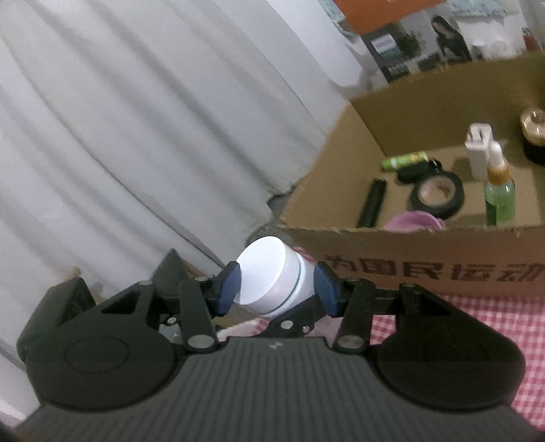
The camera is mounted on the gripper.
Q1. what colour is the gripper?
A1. black

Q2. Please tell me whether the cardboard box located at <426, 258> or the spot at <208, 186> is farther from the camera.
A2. the spot at <208, 186>

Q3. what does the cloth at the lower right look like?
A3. it's a pink and white checked cloth.

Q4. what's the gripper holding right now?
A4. it's holding a white, rounded object that looks like a cup or a roll.

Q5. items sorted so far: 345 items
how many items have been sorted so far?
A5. 345 items have been sorted so far.

